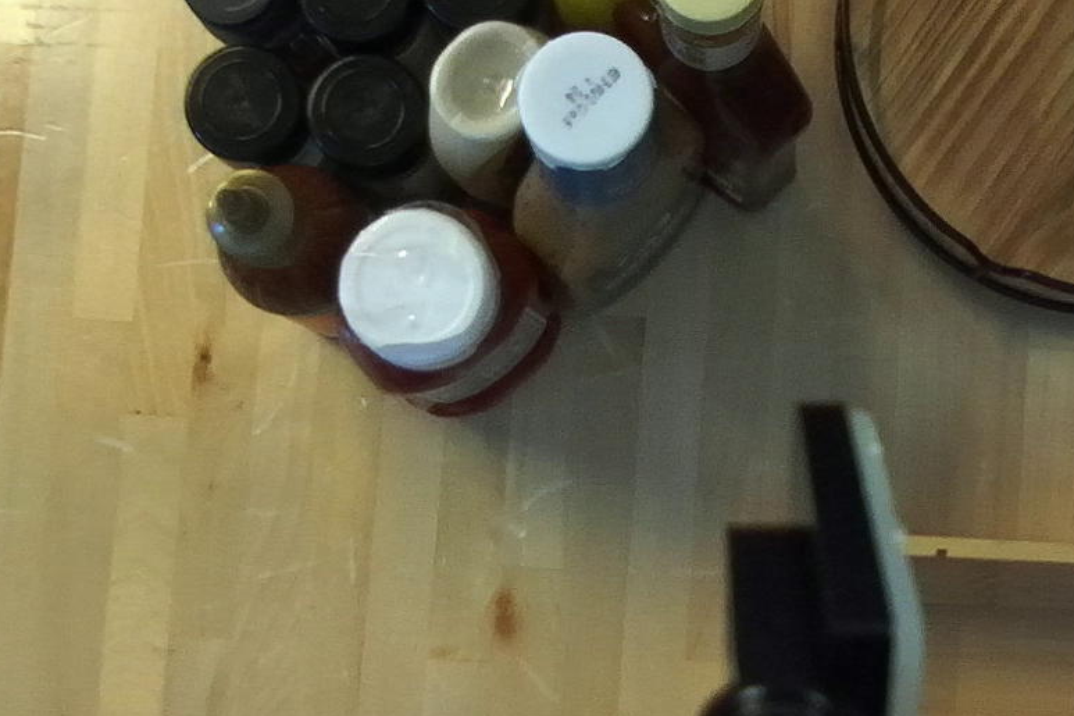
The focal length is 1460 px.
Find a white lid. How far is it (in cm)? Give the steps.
Position in the image: (416, 280)
Edges: (361, 231), (476, 346)
Size in pixels = sqrt((476 - 361)^2 + (346 - 231)^2) = 163 px
Real size ≈ 5.5 cm
Distance = focal length * real size / size in pixels = 1460 * 5.5 / 163 = 49.3 cm
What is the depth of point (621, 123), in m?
0.437
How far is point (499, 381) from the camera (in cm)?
60.7
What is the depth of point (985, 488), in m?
0.639
